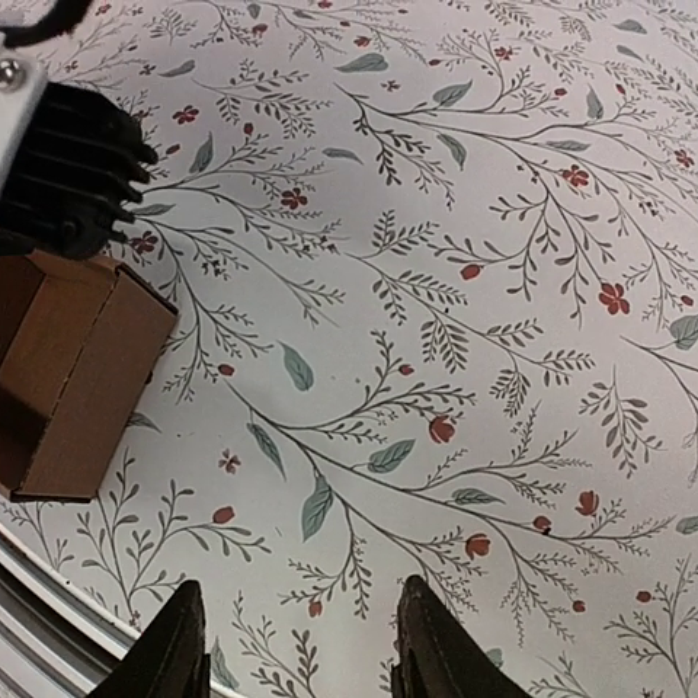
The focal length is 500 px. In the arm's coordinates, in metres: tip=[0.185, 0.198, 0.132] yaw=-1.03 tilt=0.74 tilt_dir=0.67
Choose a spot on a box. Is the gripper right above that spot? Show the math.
Box: pixel (22, 356)
Where the gripper would land: (332, 544)
Offset right in the image ≈ -0.178 m
Offset up in the image ≈ 0.099 m
Image right, in the arm's axes = (cos(yaw), sin(yaw)) = (cos(-1.03), sin(-1.03)) = (0.515, -0.857)
Image up, in the arm's axes = (-sin(yaw), cos(yaw)) = (0.857, 0.515)
Move = offset right × image right + offset up × image up = -0.178 × (0.515, -0.857) + 0.099 × (0.857, 0.515) = (-0.007, 0.204) m
New position = tip + move = (0.185, 0.198) + (-0.007, 0.204) = (0.178, 0.402) m
Length of the move = √((-0.007)² + 0.204²) = 0.204 m
Lined up (within 0.02 m)? 0.204 ≥ 0.02, so no
